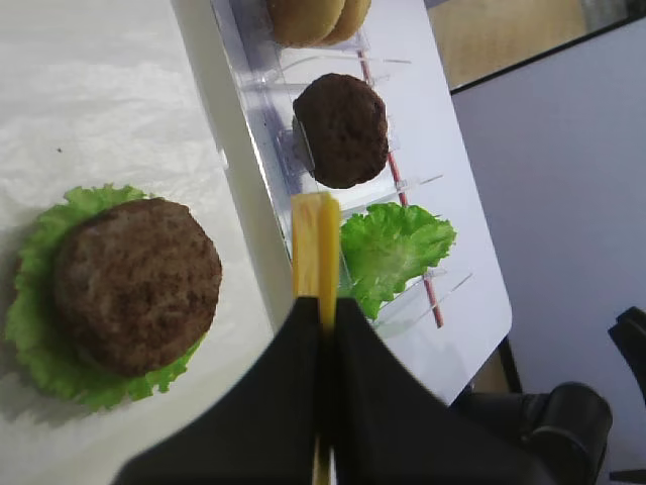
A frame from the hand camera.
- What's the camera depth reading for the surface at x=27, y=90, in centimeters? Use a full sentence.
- The surface at x=27, y=90 lies at roughly 27.1 cm from the camera.
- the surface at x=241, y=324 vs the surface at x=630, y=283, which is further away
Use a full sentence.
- Of the surface at x=241, y=324 and the surface at x=630, y=283, the one farther from the camera is the surface at x=630, y=283.
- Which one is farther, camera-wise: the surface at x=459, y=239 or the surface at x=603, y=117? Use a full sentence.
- Of the surface at x=459, y=239 and the surface at x=603, y=117, the one with the larger depth is the surface at x=603, y=117.
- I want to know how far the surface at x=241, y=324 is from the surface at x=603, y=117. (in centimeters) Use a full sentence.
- The surface at x=241, y=324 and the surface at x=603, y=117 sit about 169.5 cm from each other.
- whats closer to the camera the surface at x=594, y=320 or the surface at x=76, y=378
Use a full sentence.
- From the camera's viewpoint, the closer of the surface at x=594, y=320 and the surface at x=76, y=378 is the surface at x=76, y=378.
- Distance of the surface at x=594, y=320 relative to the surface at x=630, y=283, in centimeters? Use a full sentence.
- The surface at x=594, y=320 lies at a distance from the surface at x=630, y=283 of about 18.2 cm.
